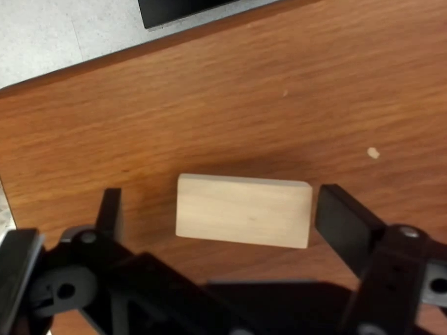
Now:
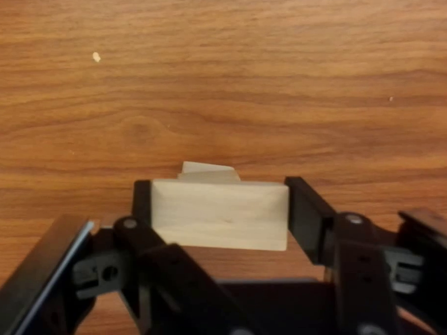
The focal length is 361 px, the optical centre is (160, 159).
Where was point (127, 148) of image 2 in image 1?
hidden
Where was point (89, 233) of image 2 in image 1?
on the gripper
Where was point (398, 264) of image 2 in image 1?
on the gripper
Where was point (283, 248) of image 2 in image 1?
moved
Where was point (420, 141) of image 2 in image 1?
out of view
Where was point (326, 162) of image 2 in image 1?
out of view
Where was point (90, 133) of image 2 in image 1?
hidden
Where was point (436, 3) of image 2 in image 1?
out of view
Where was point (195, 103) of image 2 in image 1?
out of view
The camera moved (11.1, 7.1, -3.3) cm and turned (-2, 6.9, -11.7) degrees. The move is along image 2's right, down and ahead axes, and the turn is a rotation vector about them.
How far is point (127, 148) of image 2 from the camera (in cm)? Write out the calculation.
Same point in image 1: hidden, so can't triangulate
Estimated depth ≈ 22.3 cm
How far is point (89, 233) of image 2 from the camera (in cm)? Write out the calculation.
Same point in image 1: it moves with the camera, so can't triangulate
Estimated depth ≈ 11.6 cm
